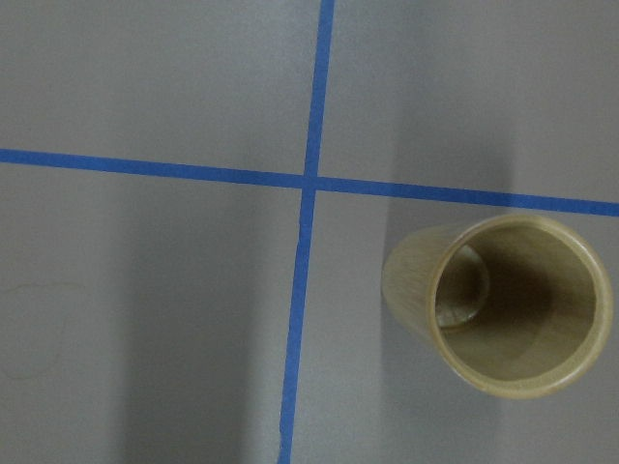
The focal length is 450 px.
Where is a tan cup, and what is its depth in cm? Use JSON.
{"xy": [508, 292], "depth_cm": 29.0}
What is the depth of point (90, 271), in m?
0.32
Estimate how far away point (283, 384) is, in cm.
32.1
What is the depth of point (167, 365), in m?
0.32
